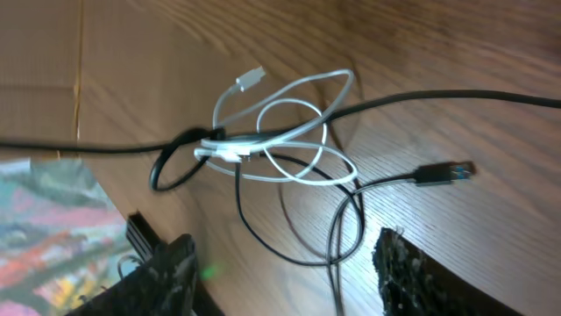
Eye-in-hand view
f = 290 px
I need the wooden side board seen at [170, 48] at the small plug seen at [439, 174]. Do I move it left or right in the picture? Right.
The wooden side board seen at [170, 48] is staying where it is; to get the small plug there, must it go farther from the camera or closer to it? Farther.
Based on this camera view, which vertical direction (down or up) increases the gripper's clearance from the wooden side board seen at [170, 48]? Down.
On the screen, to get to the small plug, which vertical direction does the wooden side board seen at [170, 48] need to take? Down.
